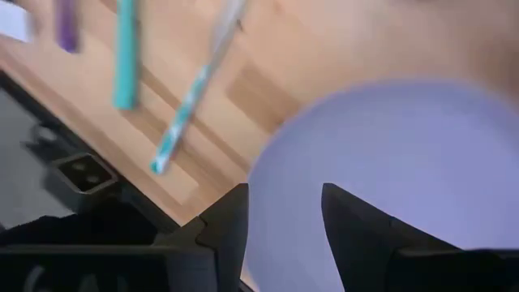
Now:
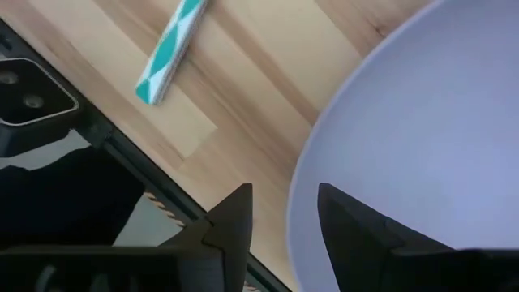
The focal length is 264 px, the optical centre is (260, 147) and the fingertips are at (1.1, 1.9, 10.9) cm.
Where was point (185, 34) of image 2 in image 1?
[179, 134]
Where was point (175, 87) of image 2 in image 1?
[173, 163]
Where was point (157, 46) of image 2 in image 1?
[160, 140]
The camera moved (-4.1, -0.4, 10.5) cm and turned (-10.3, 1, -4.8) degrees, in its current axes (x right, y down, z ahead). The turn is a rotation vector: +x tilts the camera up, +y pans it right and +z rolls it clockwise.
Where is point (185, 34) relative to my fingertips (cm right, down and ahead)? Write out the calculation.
Match in image 1: (179, 134)
Lens distortion: small
Without the rotation = (179, 134) rotated by (10.3, -1, 4.8) degrees = (175, 78)
Parallax in y = 78 - 34 = 44 px
Pixels from centre = 78 - 147 = -69 px
Depth = (focal length · move down - pixels from centre · move ahead) / parallax = (264 · (-0.4) - (-69) · 10.5) / 44 = (-105.6 - (-724.5)) / 44 = 618.9 / 44 = 14.1 cm
Right of the camera = (x - centre x) · depth / focal length = (185 - 260) · 14.1 / 264 = -4.0 cm
Down from the camera = (y - centre y) · depth / focal length = (34 - 147) · 14.1 / 264 = -6.0 cm
Offset = (right, down, depth) - fingertips = (-4.0, -6.0, 14.1) - (1.1, 1.9, 10.9) = (-5.1, -7.9, 3.2) cm
Between the fingers? no
